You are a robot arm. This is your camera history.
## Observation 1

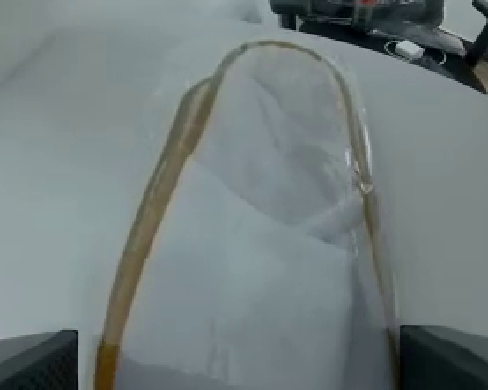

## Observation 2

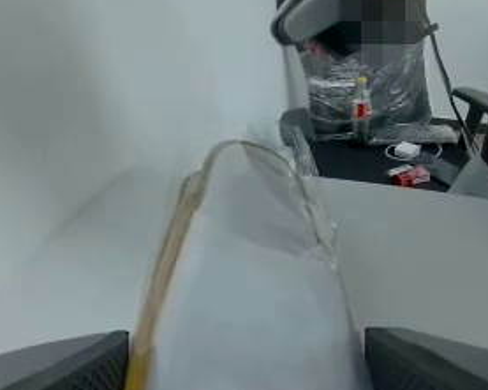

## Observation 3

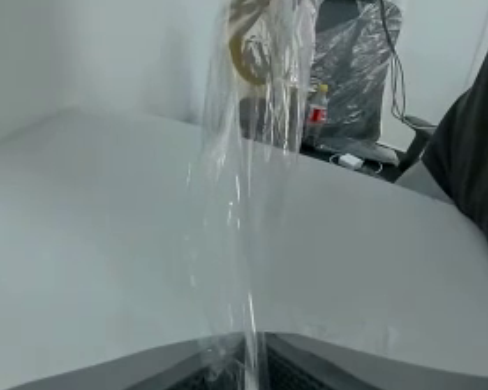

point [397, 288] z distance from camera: 0.176 m
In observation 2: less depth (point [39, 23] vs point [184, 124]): Point [39, 23]
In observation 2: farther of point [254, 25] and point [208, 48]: Point [254, 25]
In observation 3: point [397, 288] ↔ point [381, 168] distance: 0.769 m
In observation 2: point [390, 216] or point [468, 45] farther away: Point [468, 45]
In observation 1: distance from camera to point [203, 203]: 0.132 m
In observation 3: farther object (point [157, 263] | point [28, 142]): Point [28, 142]
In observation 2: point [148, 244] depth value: 0.283 m
